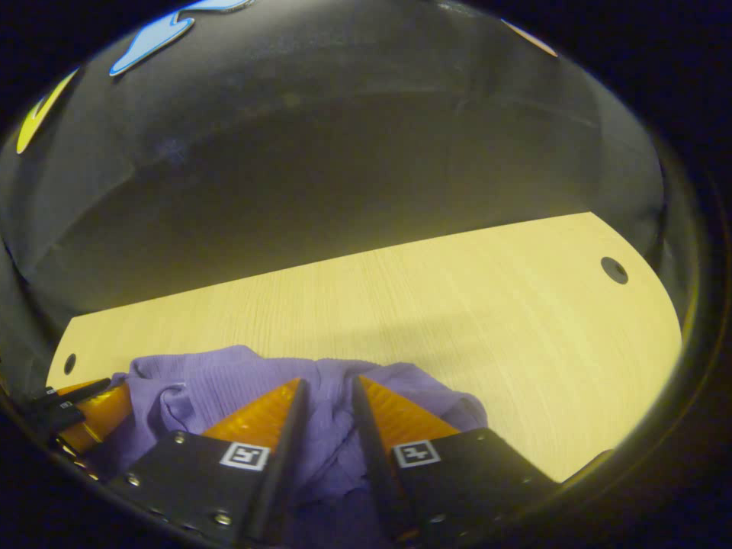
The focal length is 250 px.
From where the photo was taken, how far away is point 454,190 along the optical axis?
243 millimetres

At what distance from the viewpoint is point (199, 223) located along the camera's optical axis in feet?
0.664

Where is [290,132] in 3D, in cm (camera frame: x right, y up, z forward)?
(-5.4, 13.4, 16.9)

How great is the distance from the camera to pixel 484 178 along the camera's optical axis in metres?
0.240

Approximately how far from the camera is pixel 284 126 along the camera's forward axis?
0.164 m

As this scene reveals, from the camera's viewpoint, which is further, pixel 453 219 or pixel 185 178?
pixel 453 219

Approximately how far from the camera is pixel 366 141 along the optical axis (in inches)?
7.49

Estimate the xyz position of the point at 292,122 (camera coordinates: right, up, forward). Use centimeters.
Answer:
(-5.1, 14.2, 16.3)

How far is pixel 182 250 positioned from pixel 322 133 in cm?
19.7

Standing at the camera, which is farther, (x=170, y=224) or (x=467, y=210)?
(x=467, y=210)

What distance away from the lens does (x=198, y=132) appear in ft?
0.468

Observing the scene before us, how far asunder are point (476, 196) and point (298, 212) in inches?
7.64

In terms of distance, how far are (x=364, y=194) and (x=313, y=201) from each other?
4.8 centimetres

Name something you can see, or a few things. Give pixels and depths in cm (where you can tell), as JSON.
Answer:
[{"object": "bench", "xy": [490, 305]}, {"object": "garment", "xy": [208, 381]}, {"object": "dark cloth wall", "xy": [330, 168], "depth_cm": 20.0}]

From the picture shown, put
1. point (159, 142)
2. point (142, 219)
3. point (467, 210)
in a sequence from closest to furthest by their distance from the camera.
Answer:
point (159, 142)
point (142, 219)
point (467, 210)

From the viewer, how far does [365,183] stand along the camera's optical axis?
0.218m

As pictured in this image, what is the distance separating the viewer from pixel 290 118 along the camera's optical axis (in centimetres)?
16.0

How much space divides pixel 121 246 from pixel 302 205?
0.230 metres
